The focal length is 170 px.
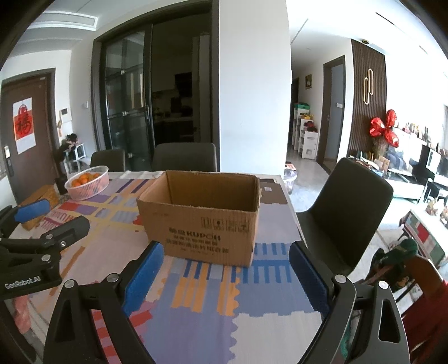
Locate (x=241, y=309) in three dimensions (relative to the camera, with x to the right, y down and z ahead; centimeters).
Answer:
(2.7, 21.0, 26.1)

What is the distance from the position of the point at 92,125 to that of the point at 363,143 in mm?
3667

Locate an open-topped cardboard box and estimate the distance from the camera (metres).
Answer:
[201,223], 0.296 metres

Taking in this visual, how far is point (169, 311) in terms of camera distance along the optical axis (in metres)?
0.249

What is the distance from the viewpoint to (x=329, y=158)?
307.8cm

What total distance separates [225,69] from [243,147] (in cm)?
71.6

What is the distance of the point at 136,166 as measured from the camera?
1.880 meters

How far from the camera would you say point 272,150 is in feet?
4.805

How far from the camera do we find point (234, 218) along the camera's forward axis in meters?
0.277

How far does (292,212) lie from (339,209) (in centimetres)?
31.9

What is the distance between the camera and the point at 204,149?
2.947 ft

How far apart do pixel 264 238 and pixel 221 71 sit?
134.9 cm

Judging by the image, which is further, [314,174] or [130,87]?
[314,174]

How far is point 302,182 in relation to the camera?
2399 millimetres

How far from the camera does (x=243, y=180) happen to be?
0.400 metres

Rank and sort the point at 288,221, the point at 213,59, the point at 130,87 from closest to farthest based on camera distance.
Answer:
the point at 288,221, the point at 213,59, the point at 130,87

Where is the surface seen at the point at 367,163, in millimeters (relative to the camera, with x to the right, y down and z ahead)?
(1872, -393, 1716)

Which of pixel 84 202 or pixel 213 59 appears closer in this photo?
pixel 84 202
